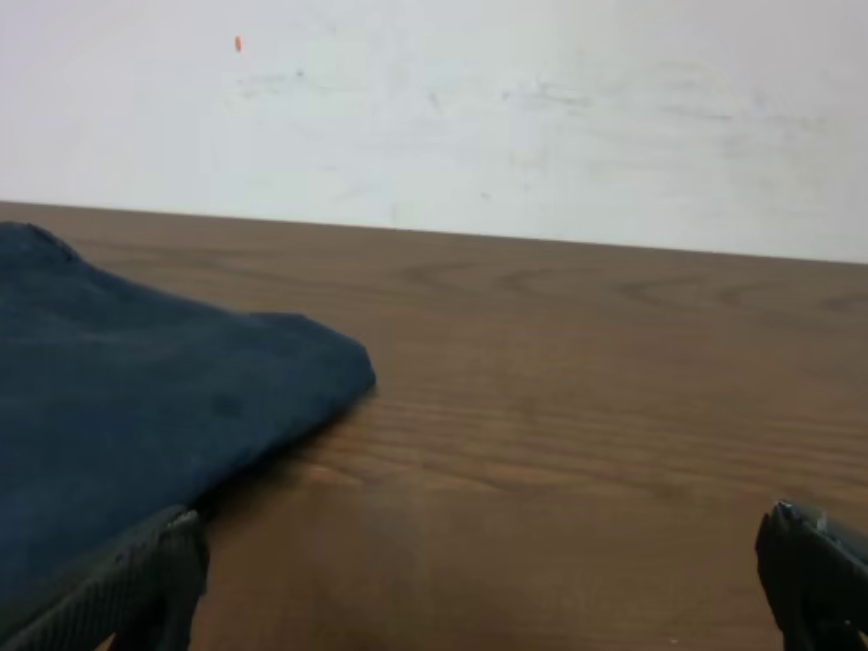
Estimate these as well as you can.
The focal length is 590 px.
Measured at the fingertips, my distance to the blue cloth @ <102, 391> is 228 millimetres.
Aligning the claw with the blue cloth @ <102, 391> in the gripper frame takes 166 millimetres to the left and 64 millimetres down.
